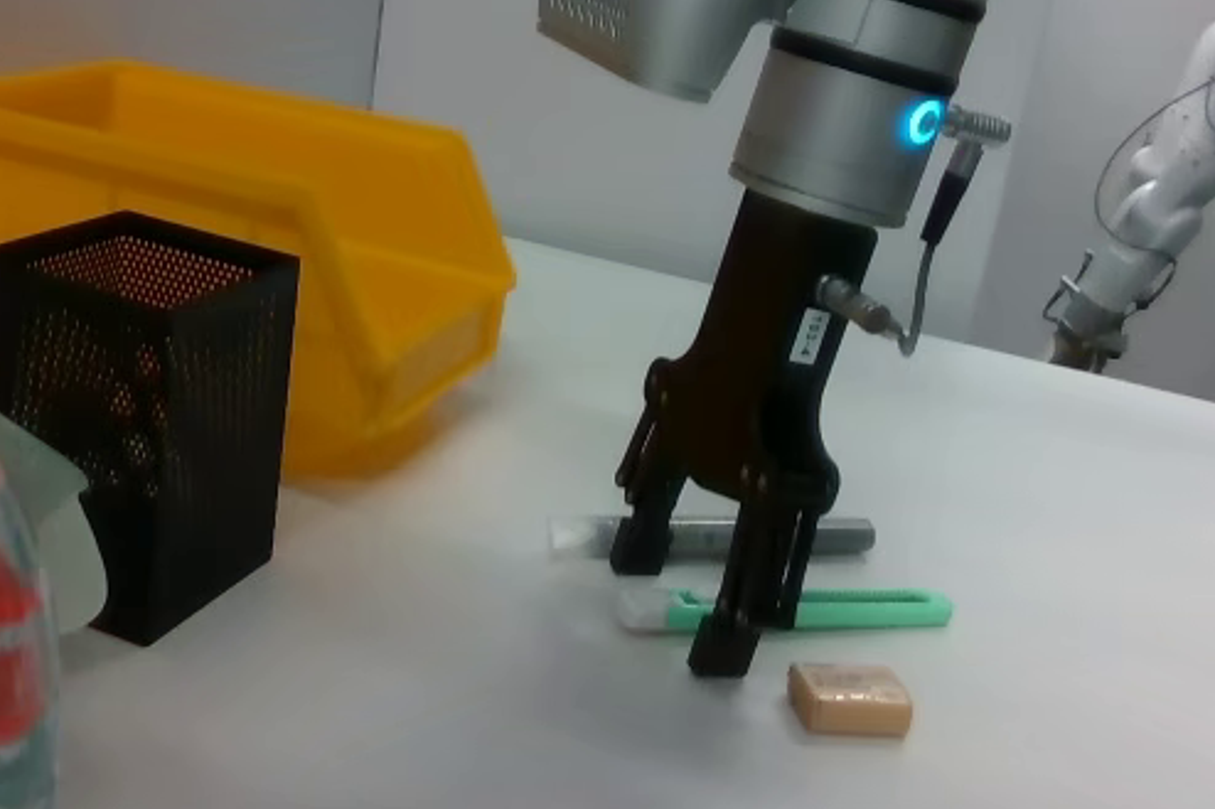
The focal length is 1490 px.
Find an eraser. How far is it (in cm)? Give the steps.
Position in the image: (839, 702)
Endpoints: (789, 697), (912, 702)
Apparent size = √((912 - 789)² + (702 - 697)²) = 123 px
Real size ≈ 3.6 cm
Depth = focal length × real size / apparent size = 1490 × 3.6 / 123 = 43.6 cm
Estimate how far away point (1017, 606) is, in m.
0.560
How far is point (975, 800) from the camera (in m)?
0.437
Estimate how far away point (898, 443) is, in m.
0.705
